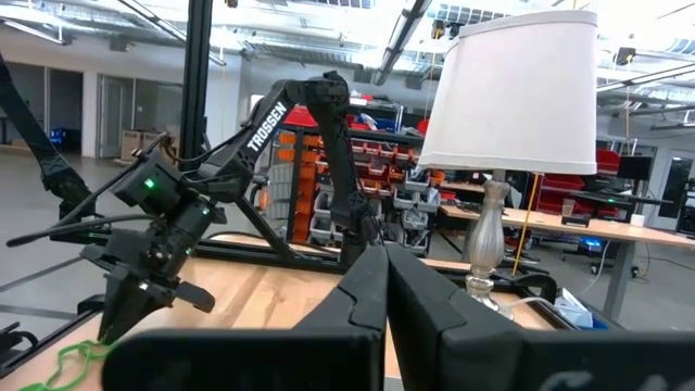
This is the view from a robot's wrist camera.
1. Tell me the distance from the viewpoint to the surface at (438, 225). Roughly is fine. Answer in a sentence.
I'd say 2.64m.
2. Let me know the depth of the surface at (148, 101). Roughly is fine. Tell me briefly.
Around 4.94m.
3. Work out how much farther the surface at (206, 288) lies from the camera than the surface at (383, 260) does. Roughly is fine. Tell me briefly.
Something like 0.50m.
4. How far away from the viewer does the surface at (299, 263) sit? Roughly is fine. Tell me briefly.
Close to 0.74m.
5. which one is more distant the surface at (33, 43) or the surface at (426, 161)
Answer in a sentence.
I think the surface at (33, 43).
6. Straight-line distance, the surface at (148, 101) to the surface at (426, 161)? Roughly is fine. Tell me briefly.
Just about 5.46m.
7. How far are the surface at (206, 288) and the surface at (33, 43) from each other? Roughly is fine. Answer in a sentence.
It's about 6.05m.
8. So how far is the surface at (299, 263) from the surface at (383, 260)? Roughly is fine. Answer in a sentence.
It's about 0.67m.
